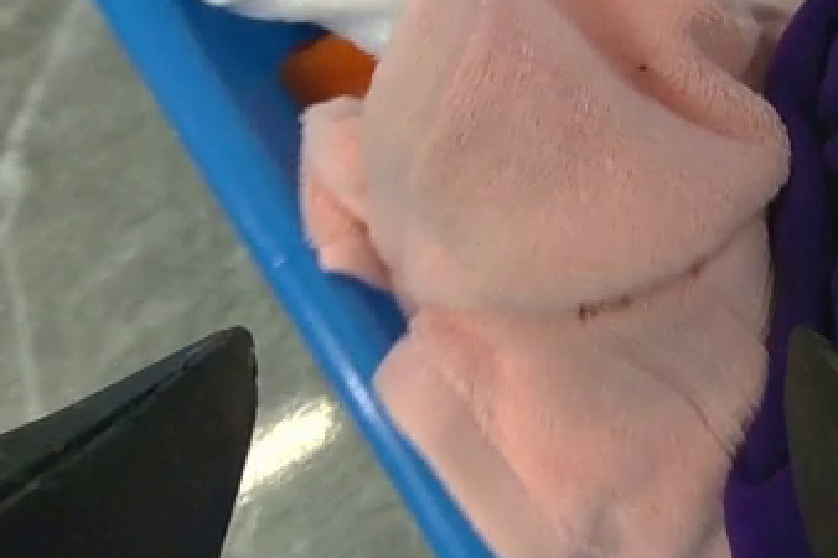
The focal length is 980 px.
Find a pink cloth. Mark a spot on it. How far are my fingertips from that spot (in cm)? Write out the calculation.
Where the fingertips would meet: at (515, 359), depth ~ 14.9 cm
Pink cloth: at (556, 174), depth ~ 19.0 cm
Forward = object depth - fingertip depth = 19.0 - 14.9 = 4.1 cm
Right of the fingertips ~ 0.7 cm
Down from the fingertips ~ -3.1 cm
Distance = sqrt(forward**2 + right**2 + down**2) = sqrt(4.1**2 + 0.7**2 + (-3.1)**2) = 5.2 cm
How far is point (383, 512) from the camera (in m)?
0.366
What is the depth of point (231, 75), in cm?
27.2
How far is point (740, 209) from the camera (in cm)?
21.2
